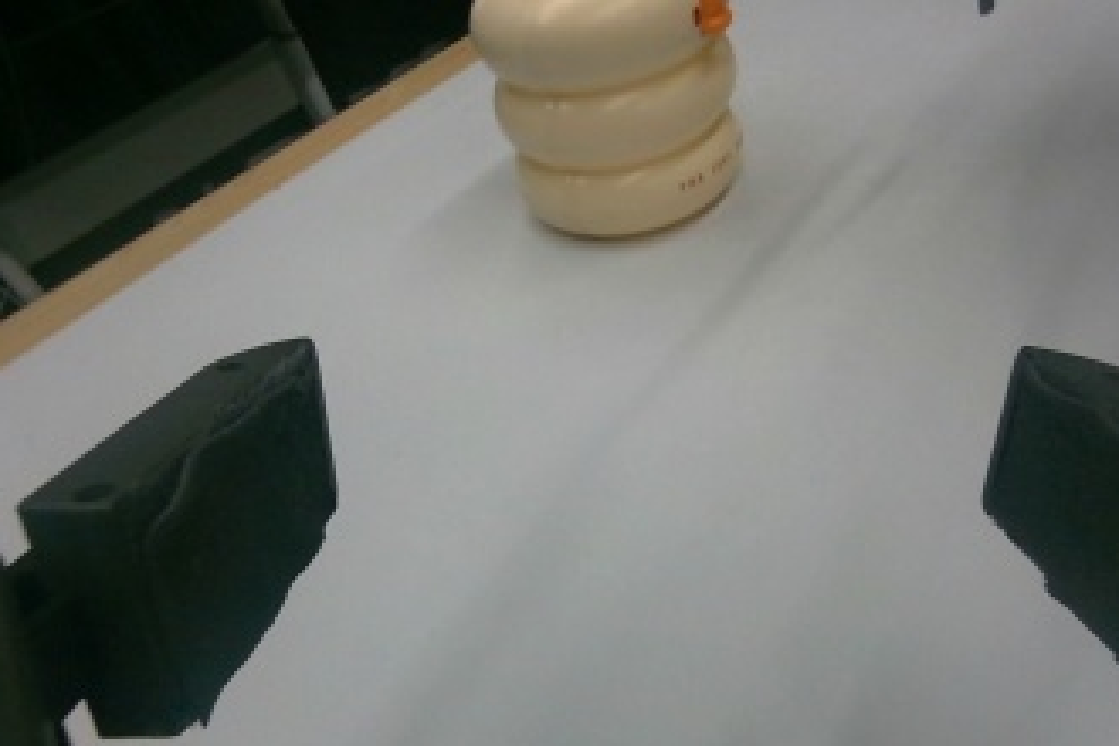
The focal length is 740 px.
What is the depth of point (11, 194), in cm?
142.1
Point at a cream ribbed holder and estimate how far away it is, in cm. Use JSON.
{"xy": [625, 116], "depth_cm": 27.9}
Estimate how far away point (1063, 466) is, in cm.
8.0
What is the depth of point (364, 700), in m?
0.194
